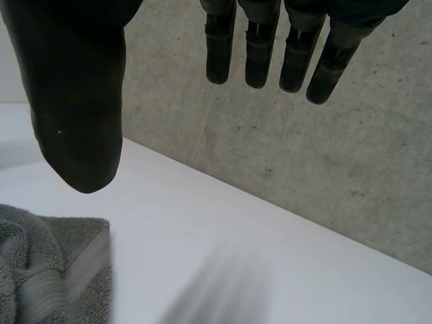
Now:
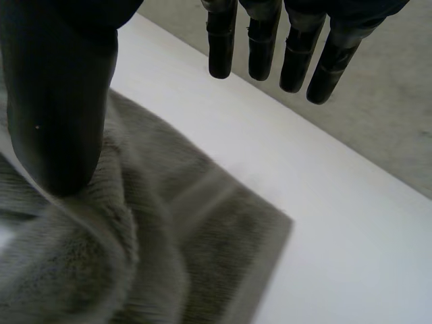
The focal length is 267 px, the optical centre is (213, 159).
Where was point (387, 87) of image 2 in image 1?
[313, 158]
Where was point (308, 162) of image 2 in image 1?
[259, 243]
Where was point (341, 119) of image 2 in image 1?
[283, 190]
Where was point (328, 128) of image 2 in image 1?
[274, 200]
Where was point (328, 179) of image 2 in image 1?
[281, 257]
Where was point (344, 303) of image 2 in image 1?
out of view
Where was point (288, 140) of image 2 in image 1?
[238, 224]
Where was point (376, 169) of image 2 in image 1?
[325, 232]
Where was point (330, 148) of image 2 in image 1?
[279, 221]
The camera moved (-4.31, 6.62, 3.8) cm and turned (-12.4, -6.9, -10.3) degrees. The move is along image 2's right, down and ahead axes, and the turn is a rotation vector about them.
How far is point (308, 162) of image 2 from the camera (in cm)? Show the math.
Same point in image 1: (259, 243)
Lens distortion: small
Without the rotation = (259, 243) rotated by (12.4, 6.9, 10.3) degrees = (279, 194)
Parallax in y = 194 − 162 = 32 px
Pixels from centre = 194 − 159 = 35 px
Depth = (focal length × move down − pixels from centre × move ahead) ÷ parallax = (267 × 6.62 − 35 × 3.8) ÷ 32 = (1767.54 − 133) ÷ 32 = 1634.54 ÷ 32 = 51.1 cm
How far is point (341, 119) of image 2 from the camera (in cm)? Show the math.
Same point in image 1: (283, 190)
Lens distortion: small
Without the rotation = (283, 190) rotated by (12.4, 6.9, 10.3) degrees = (316, 148)
Parallax in y = 148 − 119 = 29 px
Pixels from centre = 148 − 159 = -11 px
Depth = (focal length × move down − pixels from centre × move ahead) ÷ parallax = (267 × 6.62 − (-11) × 3.8) ÷ 29 = (1767.54 − (-41.8)) ÷ 29 = 1809.34 ÷ 29 = 62.4 cm
